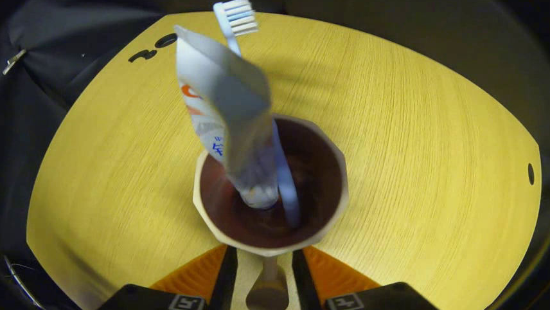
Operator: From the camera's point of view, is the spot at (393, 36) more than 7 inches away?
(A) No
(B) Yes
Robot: B
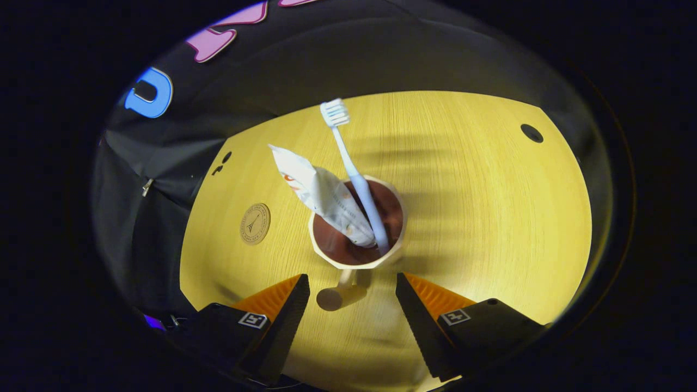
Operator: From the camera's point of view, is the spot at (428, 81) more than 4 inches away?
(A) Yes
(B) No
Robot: A
